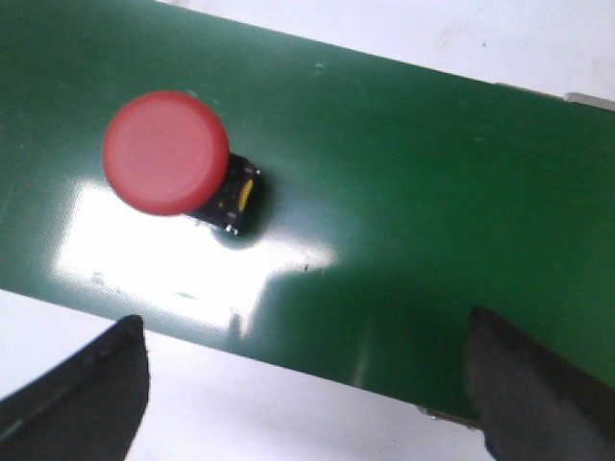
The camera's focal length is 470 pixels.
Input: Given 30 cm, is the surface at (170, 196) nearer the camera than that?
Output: Yes
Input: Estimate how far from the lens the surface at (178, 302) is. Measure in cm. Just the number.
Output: 20.8
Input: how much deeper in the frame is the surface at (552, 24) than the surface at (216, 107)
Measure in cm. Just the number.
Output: 7.9
